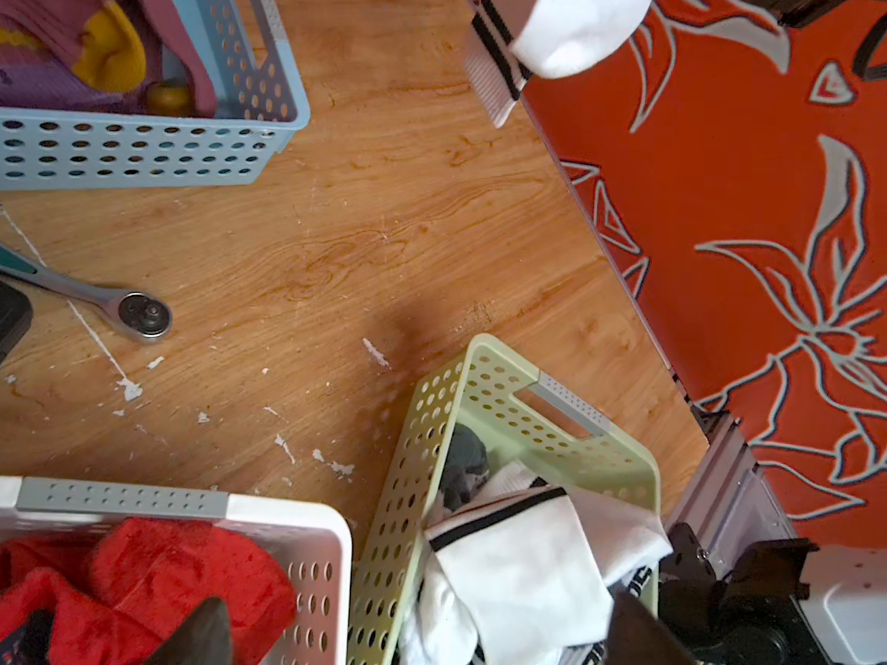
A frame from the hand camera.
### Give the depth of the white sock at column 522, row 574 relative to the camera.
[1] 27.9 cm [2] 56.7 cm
[1]

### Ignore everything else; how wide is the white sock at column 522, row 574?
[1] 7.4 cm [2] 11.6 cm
[1]

